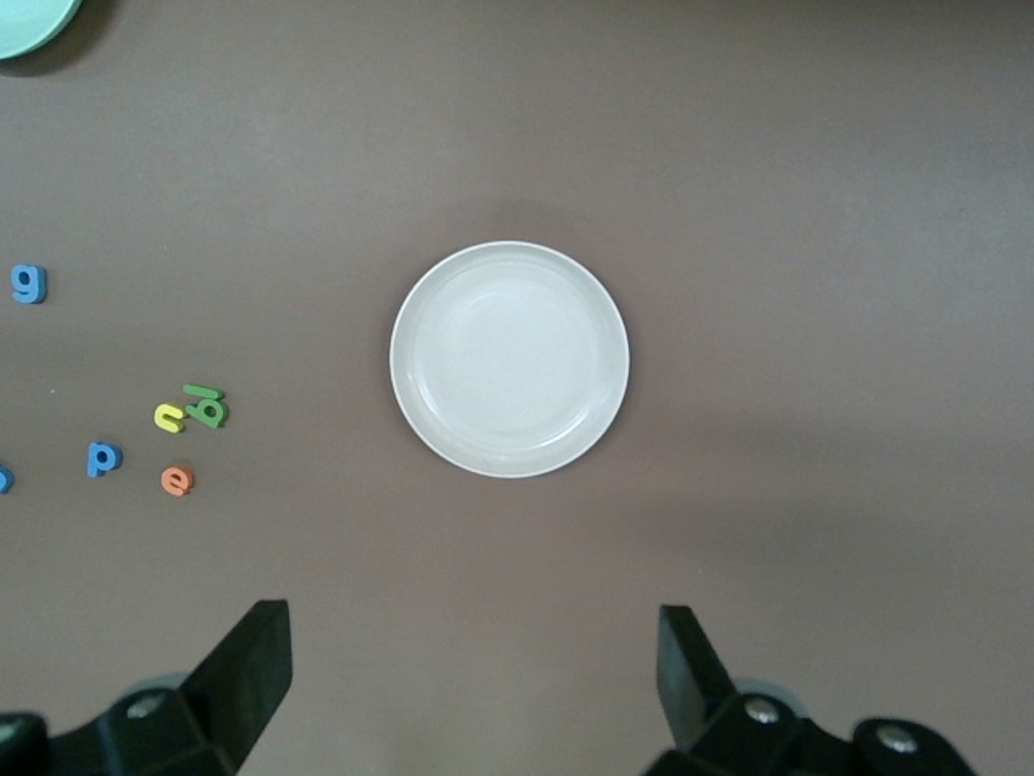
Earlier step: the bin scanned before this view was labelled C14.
Please check if the beige plate seen at (x=509, y=358)'s width goes beyond 50 cm.

No

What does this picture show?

A white plate sits on a plain grey-brown surface with several small colourful letters to its left, a pale teal dish edge in the top left corner, and two dark gripper fingers at the bottom.

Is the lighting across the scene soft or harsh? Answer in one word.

Soft

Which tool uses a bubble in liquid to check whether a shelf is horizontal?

A spirit level

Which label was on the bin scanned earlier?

C14

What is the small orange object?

It is a toy letter shaped like a lowercase e.

